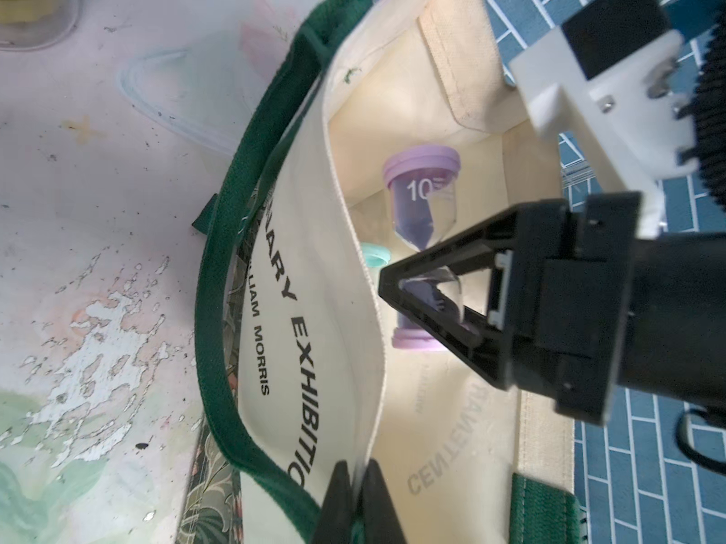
(1) Compute the depth of the point at [348, 494] in camera coordinates. (in centimetres)
Solution: 7.5 centimetres from the camera.
(2) Where in the image can you see a purple hourglass?
Solution: [421, 188]
